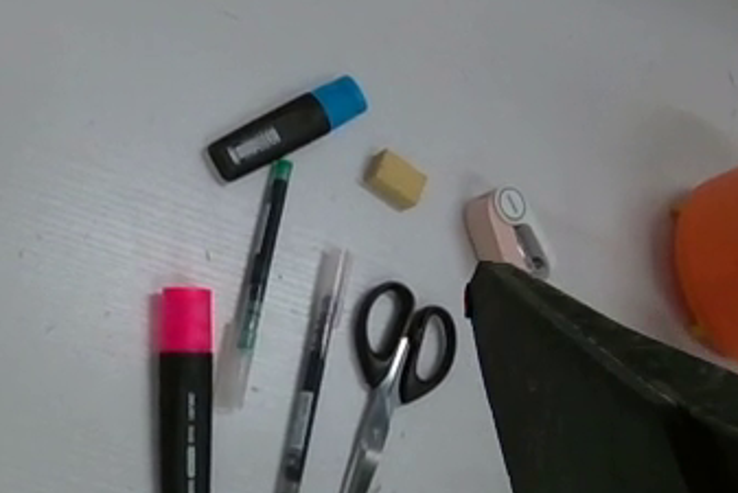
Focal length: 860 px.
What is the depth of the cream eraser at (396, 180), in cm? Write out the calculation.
Physical span ≈ 3.6 cm
Edge pixels: (370, 163), (419, 196)
Apparent span = √((419 − 370)² + (196 − 163)²) = 59 px
Depth = focal length × physical span / apparent span = 860 × 3.6 / 59 = 52.5 cm
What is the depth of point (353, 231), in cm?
49.9
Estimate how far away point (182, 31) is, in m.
0.489
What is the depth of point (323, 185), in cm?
50.0
